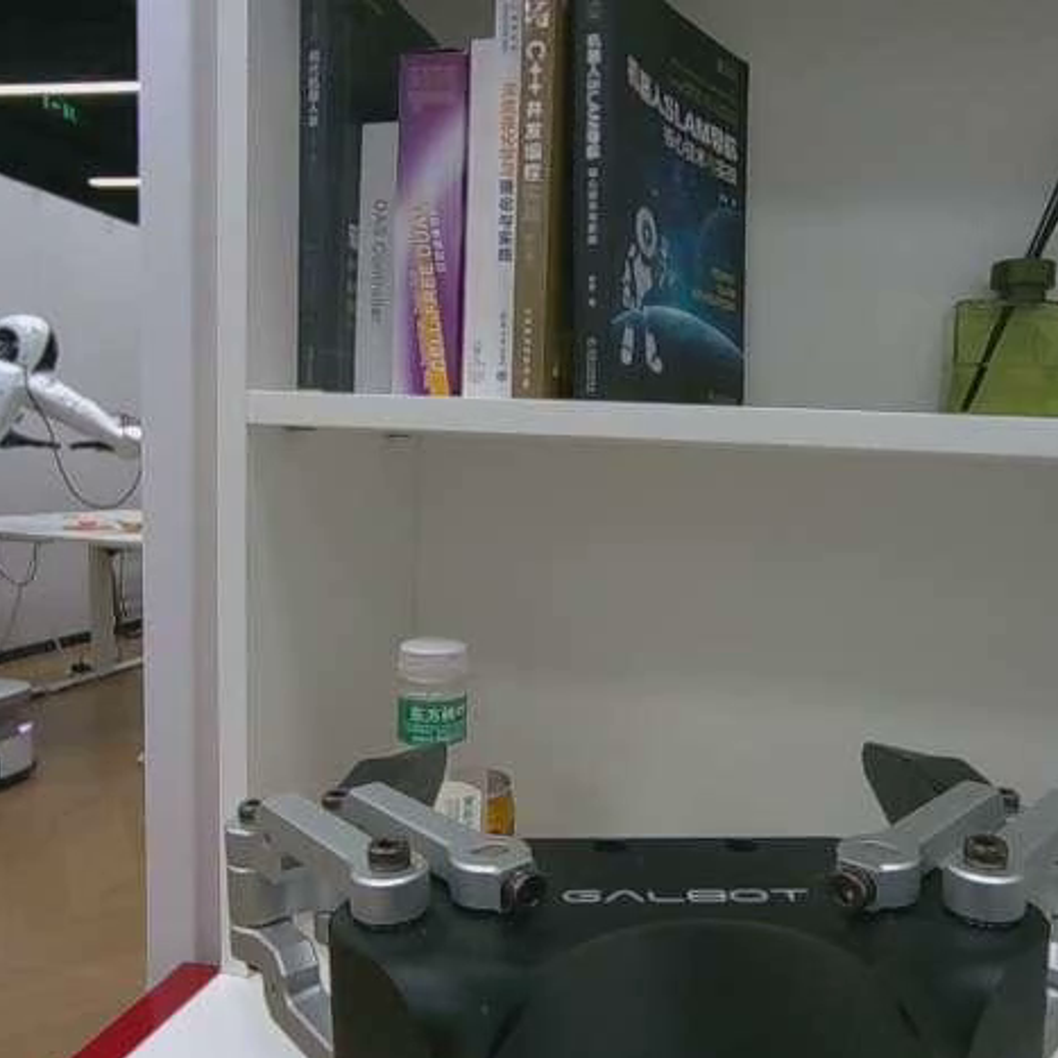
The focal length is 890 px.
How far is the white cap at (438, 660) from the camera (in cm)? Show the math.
Actual size ≈ 4.0 cm
Edges: (397, 660), (467, 660)
Size in pixels = 467 − 397 = 70 px
Distance = focal length × actual size ÷ size in pixels = 890 × 4.0 ÷ 70 = 50.9 cm
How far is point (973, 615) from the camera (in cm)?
65.2
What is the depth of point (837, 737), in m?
0.679
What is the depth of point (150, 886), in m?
0.816
